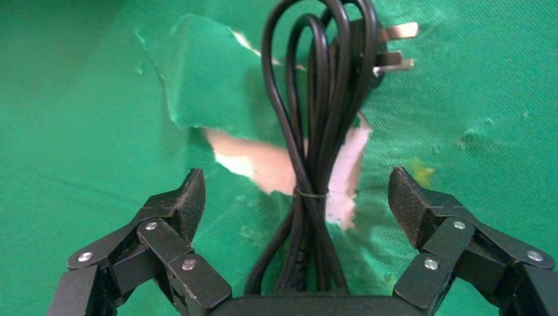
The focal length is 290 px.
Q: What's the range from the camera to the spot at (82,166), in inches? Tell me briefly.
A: Along the camera's viewing axis, the spot at (82,166) is 9.9 inches out.
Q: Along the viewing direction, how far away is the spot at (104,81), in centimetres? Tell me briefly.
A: In camera coordinates, the spot at (104,81) has a depth of 24.1 centimetres.
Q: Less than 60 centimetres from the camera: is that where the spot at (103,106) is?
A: Yep
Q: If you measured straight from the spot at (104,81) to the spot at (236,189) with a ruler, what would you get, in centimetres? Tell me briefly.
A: A string stretched from the spot at (104,81) to the spot at (236,189) would measure 14.9 centimetres.
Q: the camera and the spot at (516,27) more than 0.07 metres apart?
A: Yep
